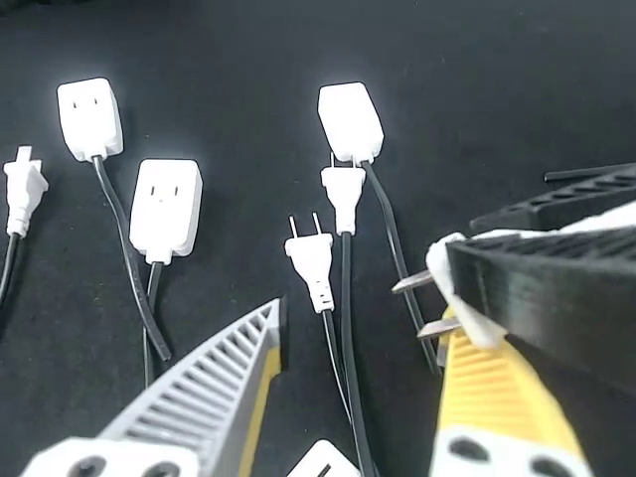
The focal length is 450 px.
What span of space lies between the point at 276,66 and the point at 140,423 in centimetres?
29.5

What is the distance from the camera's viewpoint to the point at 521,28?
1.241ft

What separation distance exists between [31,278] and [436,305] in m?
0.200

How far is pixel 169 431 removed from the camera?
0.083 meters

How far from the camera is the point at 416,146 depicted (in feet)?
0.956

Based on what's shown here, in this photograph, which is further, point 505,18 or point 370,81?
point 505,18

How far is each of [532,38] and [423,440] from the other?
1.095 ft

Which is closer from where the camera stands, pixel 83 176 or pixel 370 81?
pixel 83 176

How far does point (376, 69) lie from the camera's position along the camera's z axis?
337mm

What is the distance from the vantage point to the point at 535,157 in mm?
291

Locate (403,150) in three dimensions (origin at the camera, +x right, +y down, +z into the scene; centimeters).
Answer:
(6.2, -5.2, 28.8)

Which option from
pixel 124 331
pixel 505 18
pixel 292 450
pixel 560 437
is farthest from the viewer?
pixel 505 18

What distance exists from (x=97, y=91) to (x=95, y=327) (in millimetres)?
150

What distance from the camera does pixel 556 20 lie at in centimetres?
38.8

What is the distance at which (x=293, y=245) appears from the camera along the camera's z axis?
0.759ft

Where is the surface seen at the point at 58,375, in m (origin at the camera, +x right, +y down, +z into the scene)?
(-0.108, 0.062, 0.197)

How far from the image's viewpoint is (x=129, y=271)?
22.5 centimetres

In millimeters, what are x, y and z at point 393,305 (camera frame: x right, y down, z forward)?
(42, 36, 224)

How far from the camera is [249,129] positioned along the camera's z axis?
29.3 cm

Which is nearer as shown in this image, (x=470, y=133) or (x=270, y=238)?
(x=270, y=238)

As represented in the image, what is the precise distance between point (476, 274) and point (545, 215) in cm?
2.9

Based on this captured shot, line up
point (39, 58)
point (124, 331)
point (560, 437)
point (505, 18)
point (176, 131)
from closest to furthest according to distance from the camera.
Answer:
1. point (560, 437)
2. point (124, 331)
3. point (176, 131)
4. point (39, 58)
5. point (505, 18)

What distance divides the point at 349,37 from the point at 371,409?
0.284m
